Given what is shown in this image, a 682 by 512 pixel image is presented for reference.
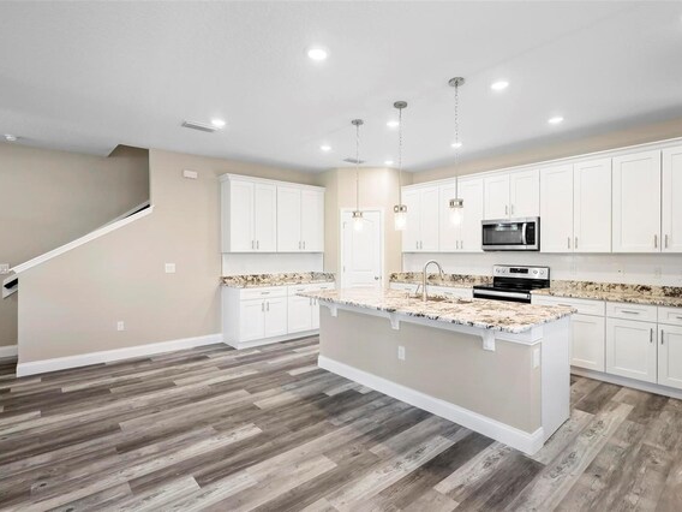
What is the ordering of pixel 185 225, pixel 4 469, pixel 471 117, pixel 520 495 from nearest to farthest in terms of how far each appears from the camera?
1. pixel 520 495
2. pixel 4 469
3. pixel 471 117
4. pixel 185 225

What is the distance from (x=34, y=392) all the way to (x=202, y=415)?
79.7 inches

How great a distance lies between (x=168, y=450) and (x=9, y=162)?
486 centimetres

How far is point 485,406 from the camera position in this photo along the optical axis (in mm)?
2776

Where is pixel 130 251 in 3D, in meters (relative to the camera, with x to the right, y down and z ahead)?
(-2.85, -0.06, 5.13)

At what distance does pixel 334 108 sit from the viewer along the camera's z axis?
372 cm

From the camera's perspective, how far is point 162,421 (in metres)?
3.19

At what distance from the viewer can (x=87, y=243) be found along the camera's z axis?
4856 mm

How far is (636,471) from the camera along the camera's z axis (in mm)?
2280

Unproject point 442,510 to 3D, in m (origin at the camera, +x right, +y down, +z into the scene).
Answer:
(0.57, 1.41, 2.00)

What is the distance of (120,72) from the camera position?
302cm

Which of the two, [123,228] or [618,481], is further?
[123,228]

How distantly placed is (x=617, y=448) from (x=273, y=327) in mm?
4379

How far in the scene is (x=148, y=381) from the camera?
4157 mm

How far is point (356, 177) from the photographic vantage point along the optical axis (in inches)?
247

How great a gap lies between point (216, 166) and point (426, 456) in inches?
197

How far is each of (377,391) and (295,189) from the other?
12.3 feet

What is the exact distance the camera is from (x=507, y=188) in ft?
16.2

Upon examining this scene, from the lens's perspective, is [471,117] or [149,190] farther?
[149,190]

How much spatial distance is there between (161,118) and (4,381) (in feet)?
11.1

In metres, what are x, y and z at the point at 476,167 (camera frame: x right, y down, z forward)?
(2.12, -1.38, 5.62)

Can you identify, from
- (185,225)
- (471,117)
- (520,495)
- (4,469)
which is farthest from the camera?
(185,225)

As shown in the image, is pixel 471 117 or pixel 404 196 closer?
pixel 471 117
